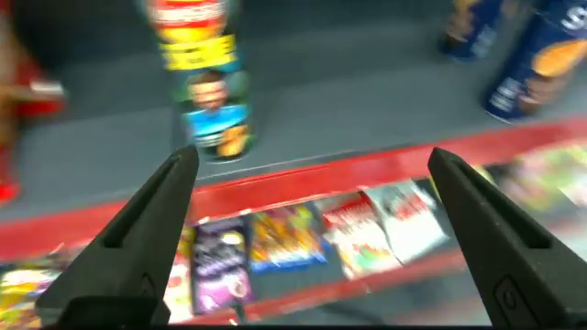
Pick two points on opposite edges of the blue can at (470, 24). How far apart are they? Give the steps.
Actual span ≈ 6.4 cm
Edges: (449, 19), (495, 32)
Span in the image = sqrt((495 - 449)^2 + (32 - 19)^2) = 48 px
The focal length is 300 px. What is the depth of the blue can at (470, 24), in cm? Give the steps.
Depth = focal length * actual span / span in the image = 300 * 6.4 / 48 = 40.0 cm
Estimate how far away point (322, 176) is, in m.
0.313
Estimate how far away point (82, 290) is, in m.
0.065
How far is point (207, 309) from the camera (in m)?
0.587
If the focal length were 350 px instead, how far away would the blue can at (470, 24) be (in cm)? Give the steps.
Depth = focal length * actual span / span in the image = 350 * 6.4 / 48 = 46.7 cm
